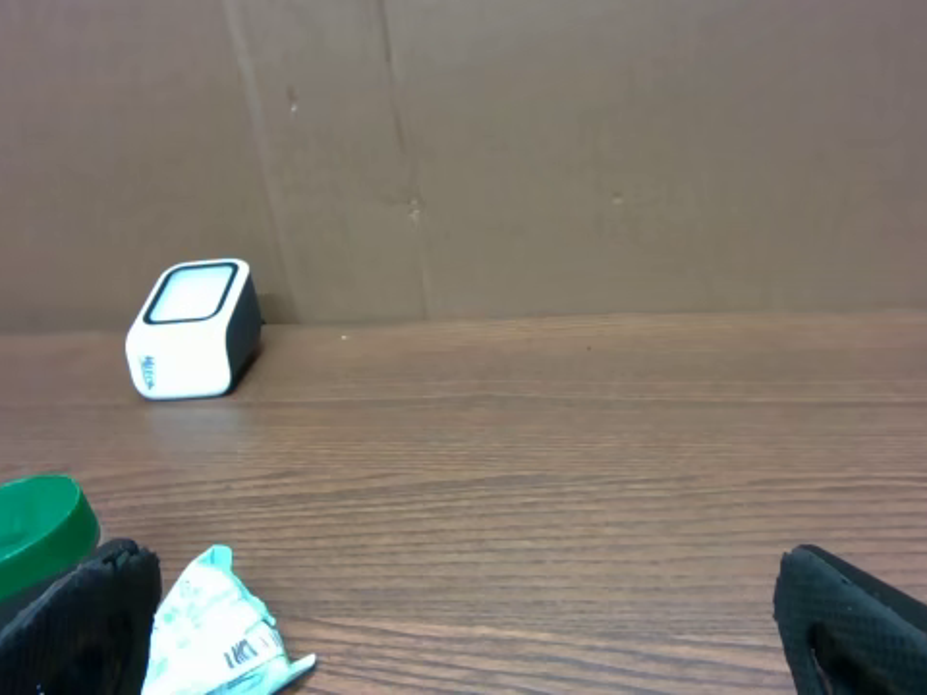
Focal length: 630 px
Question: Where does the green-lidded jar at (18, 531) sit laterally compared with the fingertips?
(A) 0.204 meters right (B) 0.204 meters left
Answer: B

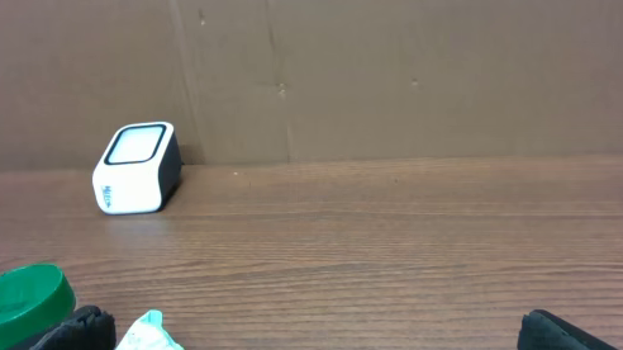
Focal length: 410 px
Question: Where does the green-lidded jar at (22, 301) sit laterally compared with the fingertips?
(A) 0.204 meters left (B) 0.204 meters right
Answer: A

